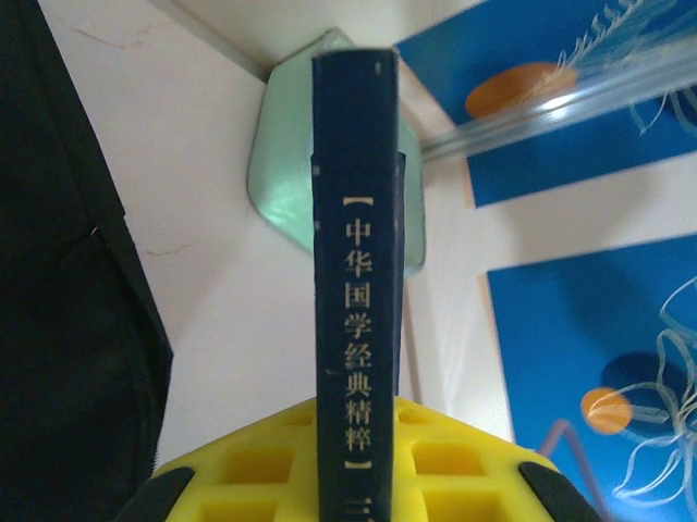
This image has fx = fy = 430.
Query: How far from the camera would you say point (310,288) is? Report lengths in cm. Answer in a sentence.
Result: From the lens, point (310,288) is about 49.7 cm away.
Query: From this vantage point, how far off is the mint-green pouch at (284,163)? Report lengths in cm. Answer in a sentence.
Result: The camera sees the mint-green pouch at (284,163) at a depth of 41.3 cm.
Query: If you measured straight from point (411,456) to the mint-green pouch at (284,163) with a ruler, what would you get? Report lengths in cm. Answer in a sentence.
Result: The 3D distance between point (411,456) and the mint-green pouch at (284,163) comes to 37.4 cm.
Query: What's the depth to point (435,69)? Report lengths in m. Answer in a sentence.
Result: Measured from the camera, point (435,69) is 0.574 m away.
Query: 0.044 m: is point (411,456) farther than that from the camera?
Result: yes
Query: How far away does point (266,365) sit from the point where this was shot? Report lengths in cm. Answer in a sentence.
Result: Relative to the camera, point (266,365) sits at a depth of 40.9 cm.
